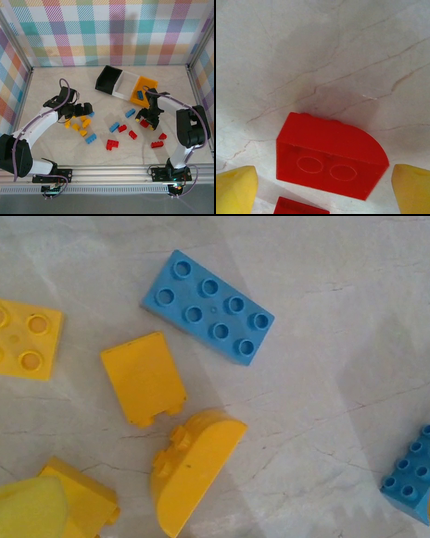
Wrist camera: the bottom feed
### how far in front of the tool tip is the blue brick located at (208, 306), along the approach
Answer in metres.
Approx. 0.110 metres.

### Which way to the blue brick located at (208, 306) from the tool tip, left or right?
Confirmed: left.

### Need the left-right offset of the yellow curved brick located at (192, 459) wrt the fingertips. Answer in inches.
From here, 1.0 inches to the left.

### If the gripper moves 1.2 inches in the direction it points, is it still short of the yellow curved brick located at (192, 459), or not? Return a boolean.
true

